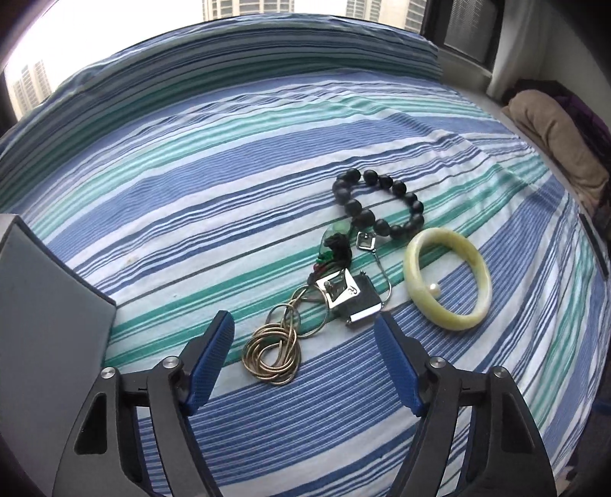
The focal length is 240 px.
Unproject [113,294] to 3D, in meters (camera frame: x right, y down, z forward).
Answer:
(-0.137, 0.030, 0.128)

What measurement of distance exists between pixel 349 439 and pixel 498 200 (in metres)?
0.279

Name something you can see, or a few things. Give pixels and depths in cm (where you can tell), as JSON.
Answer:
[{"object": "striped bed", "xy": [191, 214], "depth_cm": 16.7}, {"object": "silver pendant", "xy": [343, 294], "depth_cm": 13.4}, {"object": "coiled gold chain", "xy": [273, 355]}, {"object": "pale jade bangle", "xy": [447, 283]}, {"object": "grey box", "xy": [46, 305]}]

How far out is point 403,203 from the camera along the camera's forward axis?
18.2 cm

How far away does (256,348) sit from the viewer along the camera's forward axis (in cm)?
11.9

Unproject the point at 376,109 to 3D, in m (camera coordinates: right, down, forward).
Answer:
(0.103, -0.204, 0.279)

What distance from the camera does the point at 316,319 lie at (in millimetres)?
132

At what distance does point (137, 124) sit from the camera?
0.846 feet

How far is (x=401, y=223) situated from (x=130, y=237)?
0.712ft

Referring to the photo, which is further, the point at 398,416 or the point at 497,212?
the point at 497,212

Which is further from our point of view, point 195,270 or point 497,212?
point 497,212

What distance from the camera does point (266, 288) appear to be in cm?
14.0

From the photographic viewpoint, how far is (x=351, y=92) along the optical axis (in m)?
0.308

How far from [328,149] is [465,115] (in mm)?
388

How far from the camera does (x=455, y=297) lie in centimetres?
14.1

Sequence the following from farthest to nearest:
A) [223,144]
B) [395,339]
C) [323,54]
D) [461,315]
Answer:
[323,54], [223,144], [461,315], [395,339]

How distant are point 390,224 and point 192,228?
5.82 inches

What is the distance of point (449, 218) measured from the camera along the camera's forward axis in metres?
0.179
